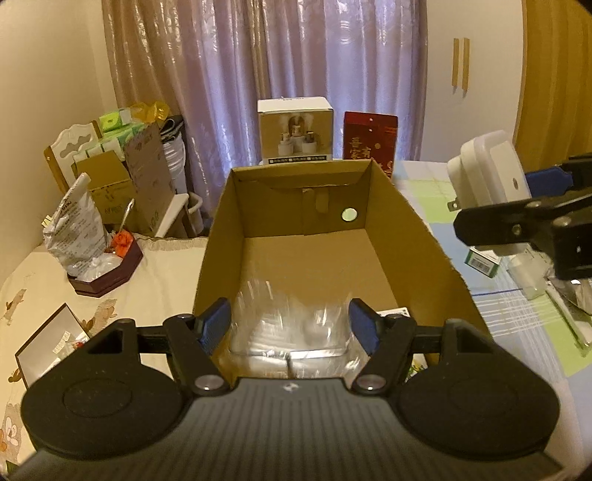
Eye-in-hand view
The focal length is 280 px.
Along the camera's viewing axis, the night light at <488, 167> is 100 mm out.
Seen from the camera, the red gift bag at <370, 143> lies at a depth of 484 mm.
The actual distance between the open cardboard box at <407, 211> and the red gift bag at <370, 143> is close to 252 mm.
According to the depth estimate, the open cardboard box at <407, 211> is 281 mm from the camera.
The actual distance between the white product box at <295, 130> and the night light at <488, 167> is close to 394 mm.
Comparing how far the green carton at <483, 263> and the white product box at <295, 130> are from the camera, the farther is the white product box.
